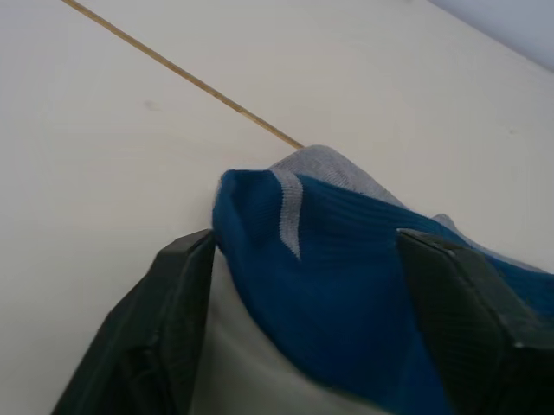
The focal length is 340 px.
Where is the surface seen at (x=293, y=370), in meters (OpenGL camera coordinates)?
(0.005, -0.047, -0.097)

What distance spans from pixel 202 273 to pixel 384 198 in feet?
0.330

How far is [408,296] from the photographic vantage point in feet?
0.314

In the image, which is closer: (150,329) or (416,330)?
(150,329)

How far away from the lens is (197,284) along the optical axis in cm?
7.4

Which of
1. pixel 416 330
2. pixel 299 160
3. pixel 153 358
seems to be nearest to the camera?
pixel 153 358

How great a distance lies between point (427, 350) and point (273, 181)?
6.5cm

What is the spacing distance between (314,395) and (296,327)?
0.062 feet

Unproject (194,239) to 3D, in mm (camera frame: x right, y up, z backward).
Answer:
(-20, -8, -81)

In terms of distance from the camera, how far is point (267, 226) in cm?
10.8

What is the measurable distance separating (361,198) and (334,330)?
1.66 inches

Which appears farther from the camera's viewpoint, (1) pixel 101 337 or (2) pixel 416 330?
(2) pixel 416 330

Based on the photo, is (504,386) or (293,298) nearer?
(504,386)

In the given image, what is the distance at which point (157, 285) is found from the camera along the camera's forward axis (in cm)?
6.3

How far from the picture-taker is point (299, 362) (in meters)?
0.097

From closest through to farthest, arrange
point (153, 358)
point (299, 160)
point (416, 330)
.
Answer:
1. point (153, 358)
2. point (416, 330)
3. point (299, 160)

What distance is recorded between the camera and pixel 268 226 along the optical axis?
10.9cm

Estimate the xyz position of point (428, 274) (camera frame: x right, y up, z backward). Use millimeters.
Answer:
(34, -15, -76)

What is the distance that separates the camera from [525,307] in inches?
2.25

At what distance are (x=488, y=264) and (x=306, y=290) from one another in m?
0.046

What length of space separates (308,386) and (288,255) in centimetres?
3.7

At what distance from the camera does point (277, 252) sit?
10.5 cm

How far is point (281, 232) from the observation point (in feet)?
0.355
